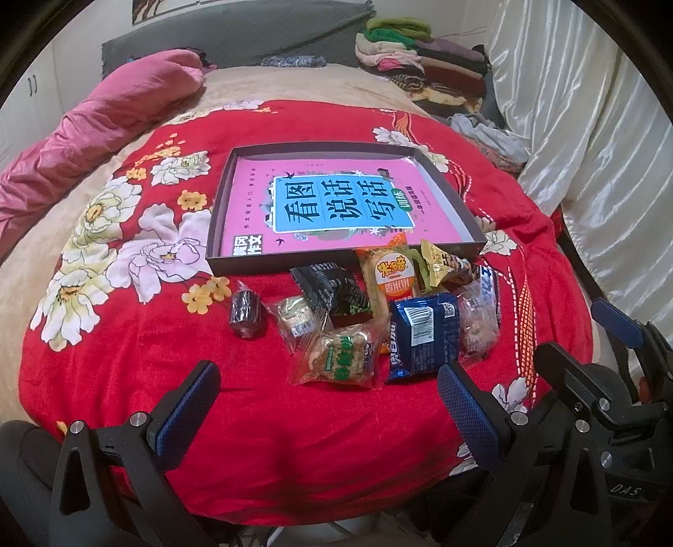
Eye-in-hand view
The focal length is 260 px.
Input: Checking: how far is the pink book seen at (336, 202) from the red blanket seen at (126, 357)? A rough figure will do.
Output: The red blanket lies at a distance from the pink book of about 12 inches.
Input: Now find how far the small dark candy seen at (245, 313) is from the dark tray seen at (218, 235). A rough figure will do.
Output: Going straight from the dark tray to the small dark candy covers 4 inches.
